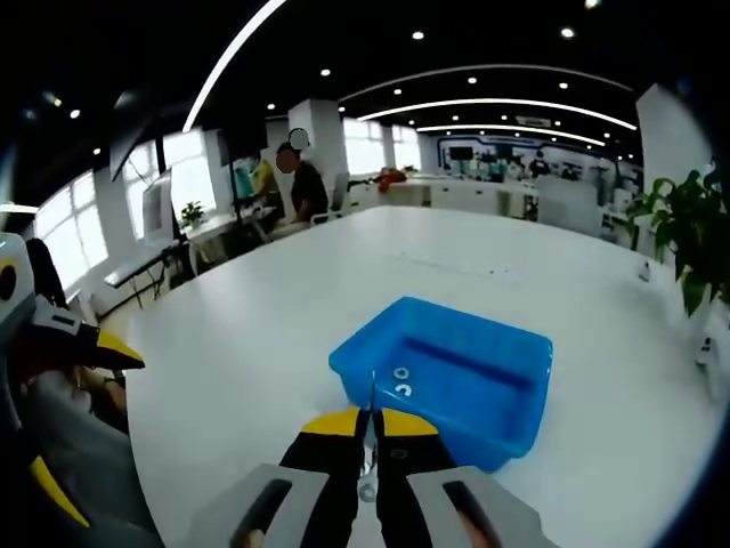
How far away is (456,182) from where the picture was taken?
245.2 cm

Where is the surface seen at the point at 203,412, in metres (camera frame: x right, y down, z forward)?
(-0.179, 0.131, 0.193)

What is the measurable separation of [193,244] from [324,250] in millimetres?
1768

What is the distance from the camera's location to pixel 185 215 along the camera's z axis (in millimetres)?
2273

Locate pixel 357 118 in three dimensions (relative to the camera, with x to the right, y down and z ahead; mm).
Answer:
(-253, -4060, 4569)

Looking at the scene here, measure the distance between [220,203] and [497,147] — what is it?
593.3 cm

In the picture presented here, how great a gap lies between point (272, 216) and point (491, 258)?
2.26m

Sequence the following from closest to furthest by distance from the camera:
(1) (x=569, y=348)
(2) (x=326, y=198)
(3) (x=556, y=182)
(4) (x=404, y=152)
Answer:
(1) (x=569, y=348) → (3) (x=556, y=182) → (2) (x=326, y=198) → (4) (x=404, y=152)

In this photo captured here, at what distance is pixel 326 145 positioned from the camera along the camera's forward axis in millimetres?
3553

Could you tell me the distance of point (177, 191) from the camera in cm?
295.6

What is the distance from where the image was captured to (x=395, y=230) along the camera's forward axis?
28.19 inches

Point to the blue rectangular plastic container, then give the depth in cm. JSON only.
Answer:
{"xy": [478, 440], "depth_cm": 12.1}

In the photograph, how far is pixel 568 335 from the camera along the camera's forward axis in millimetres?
233

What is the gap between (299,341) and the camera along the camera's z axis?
296 mm

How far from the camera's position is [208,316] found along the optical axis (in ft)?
1.23

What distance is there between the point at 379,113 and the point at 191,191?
4170 mm

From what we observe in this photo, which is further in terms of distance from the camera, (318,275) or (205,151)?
(205,151)

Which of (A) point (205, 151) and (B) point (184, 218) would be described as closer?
(B) point (184, 218)
